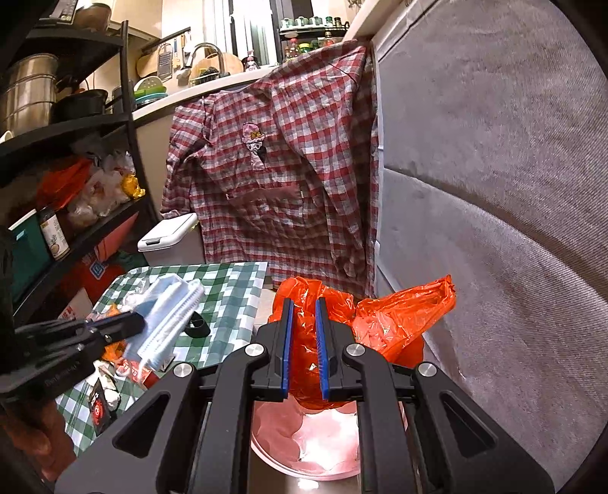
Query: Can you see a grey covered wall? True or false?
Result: true
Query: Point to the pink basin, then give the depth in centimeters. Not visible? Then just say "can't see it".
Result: [304, 448], 35.6 cm
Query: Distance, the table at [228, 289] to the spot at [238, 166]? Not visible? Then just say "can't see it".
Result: 44.7 cm
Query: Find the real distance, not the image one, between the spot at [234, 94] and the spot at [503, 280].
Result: 79.7 cm
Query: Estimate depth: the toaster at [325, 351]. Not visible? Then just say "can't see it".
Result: can't see it
